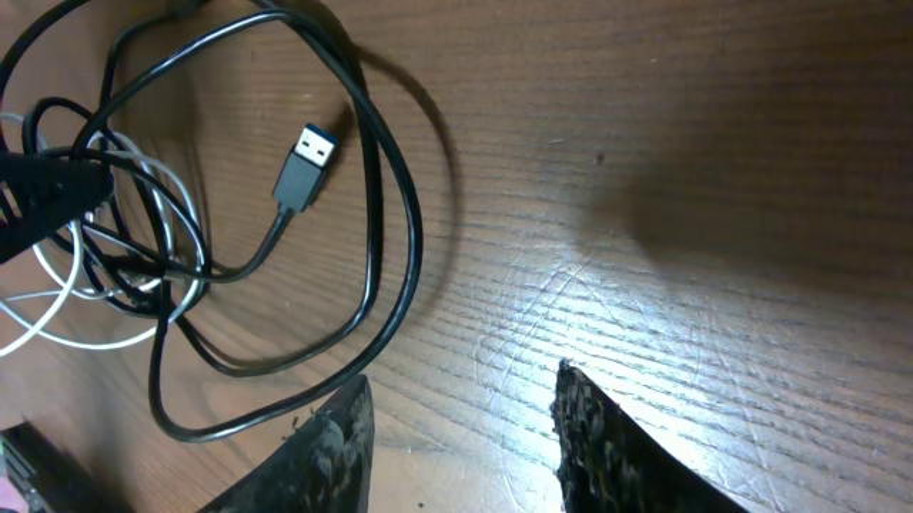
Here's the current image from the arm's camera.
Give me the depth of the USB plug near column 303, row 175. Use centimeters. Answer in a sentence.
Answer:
From the viewpoint of this photo, the USB plug near column 303, row 175 is 17.4 cm away.
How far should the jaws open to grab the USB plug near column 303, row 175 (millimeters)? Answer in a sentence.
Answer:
The physical width of the USB plug near column 303, row 175 comes out to 16 mm.
